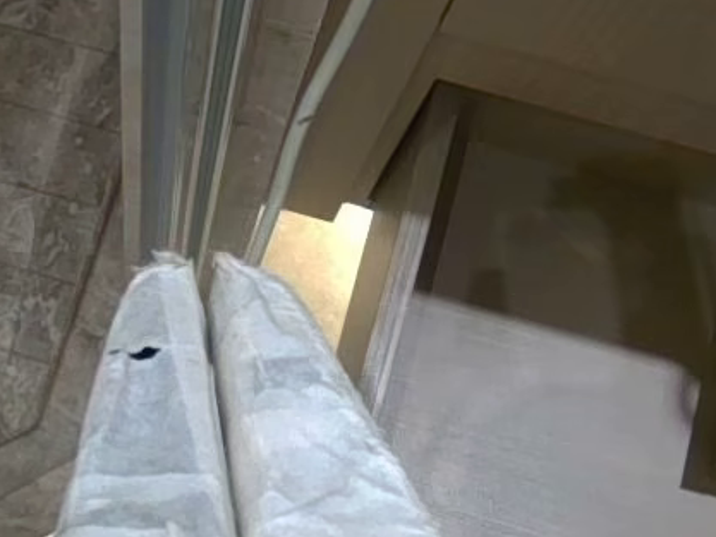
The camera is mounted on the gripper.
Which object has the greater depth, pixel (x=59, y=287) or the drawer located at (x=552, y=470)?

pixel (x=59, y=287)

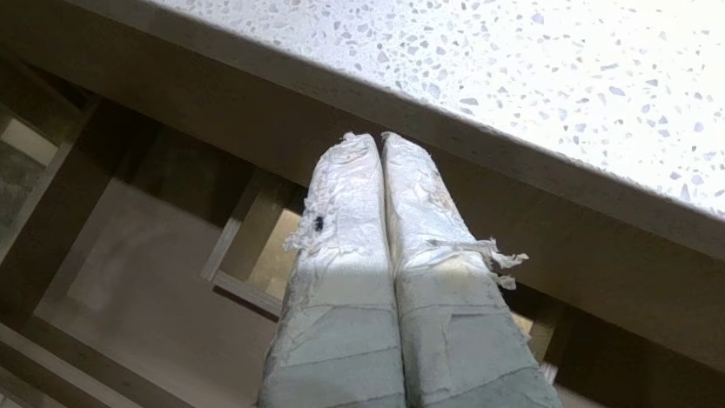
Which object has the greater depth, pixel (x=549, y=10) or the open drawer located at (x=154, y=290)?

open drawer located at (x=154, y=290)

